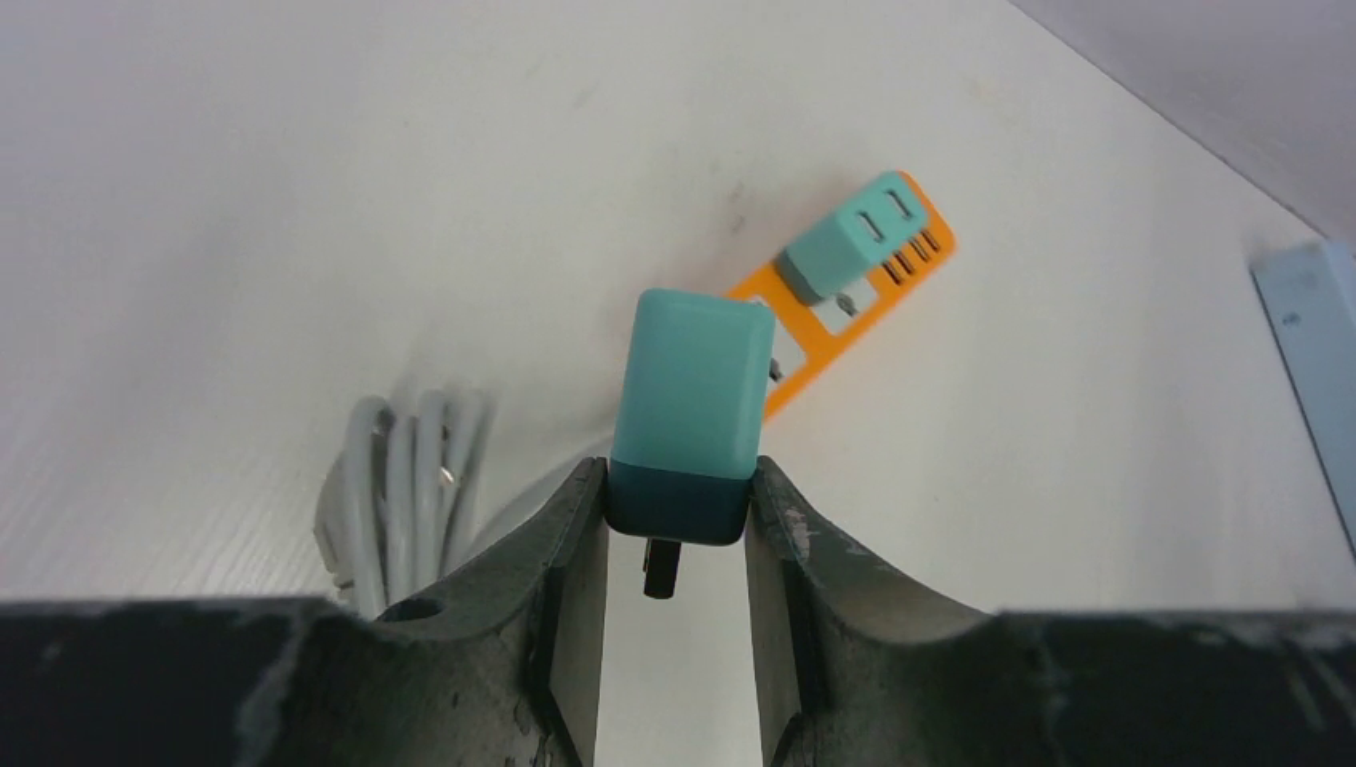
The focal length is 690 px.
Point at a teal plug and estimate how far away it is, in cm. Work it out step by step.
Location: (873, 224)
Endpoints: (791, 286), (915, 193)
Span in pixels = sqrt((915 - 791)^2 + (286 - 193)^2) = 155 px
Actual span: about 5.7 cm
Distance = focal length * actual span / span in pixels = 690 * 5.7 / 155 = 25.4 cm
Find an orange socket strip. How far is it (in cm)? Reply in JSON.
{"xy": [821, 328], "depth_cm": 28.1}
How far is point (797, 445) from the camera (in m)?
0.300
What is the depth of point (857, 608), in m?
0.072
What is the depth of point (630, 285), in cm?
28.7
